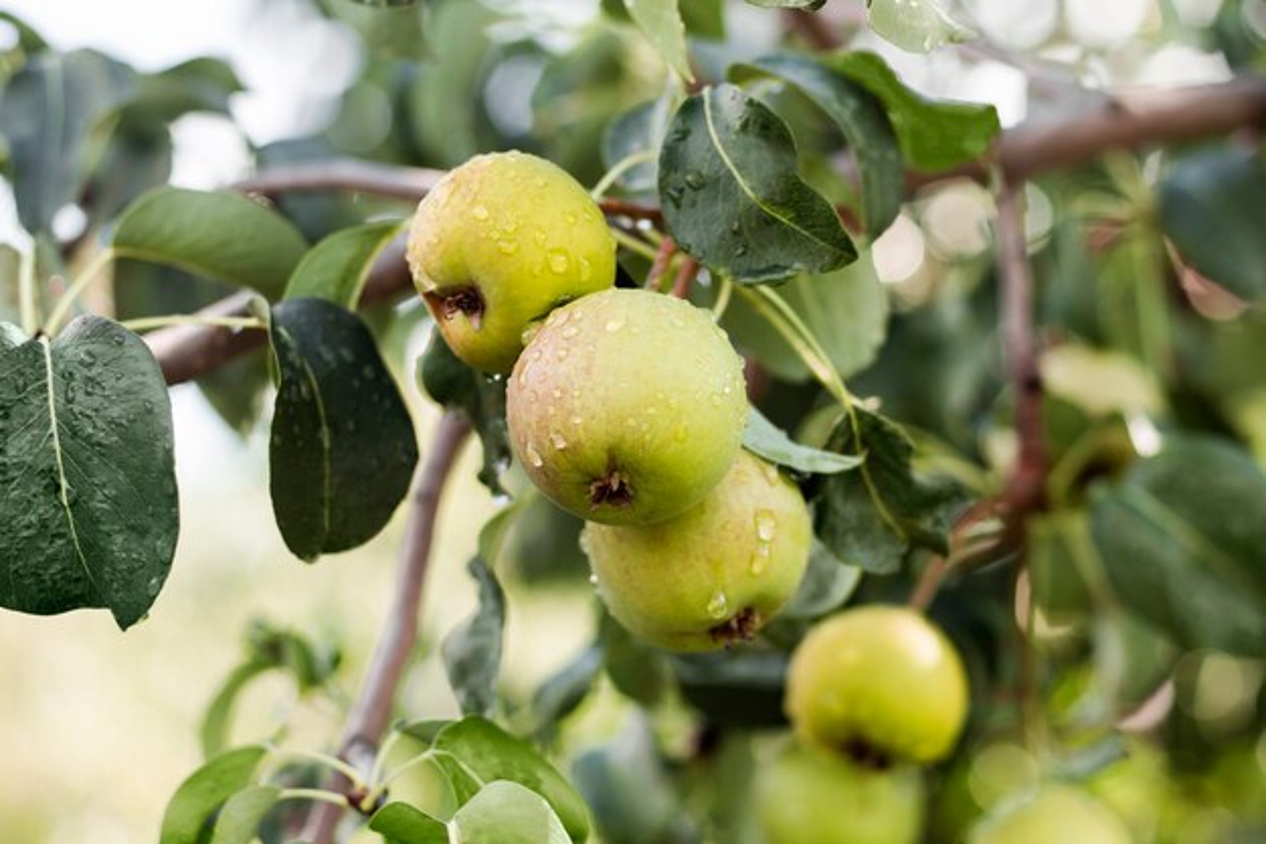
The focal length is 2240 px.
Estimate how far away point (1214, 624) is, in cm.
75.9
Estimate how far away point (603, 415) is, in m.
0.485
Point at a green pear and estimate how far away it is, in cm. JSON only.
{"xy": [627, 407], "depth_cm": 48.5}
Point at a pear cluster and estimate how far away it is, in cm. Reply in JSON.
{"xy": [611, 403], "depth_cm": 48.5}
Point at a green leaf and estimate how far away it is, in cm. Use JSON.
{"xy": [334, 432], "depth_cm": 55.8}
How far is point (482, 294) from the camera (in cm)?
51.0
